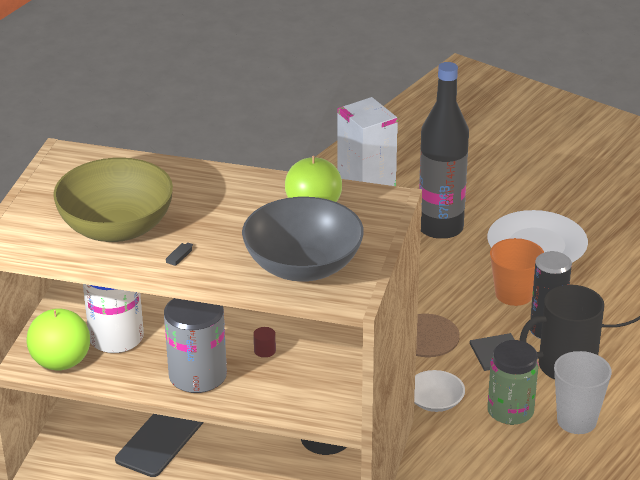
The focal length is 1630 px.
Guess how far the cylinder @ [264, 342] is from the lens. Report lengths in feet. Round it.
Answer:
7 feet
Identify whichever of the spot at pixel [91, 339] and the spot at pixel [153, 149] lies farther from the camera.
Answer:
the spot at pixel [153, 149]
I want to know how far the coaster @ [435, 335] is from the camera. Report lengths in feet. Round it.
Answer:
8 feet
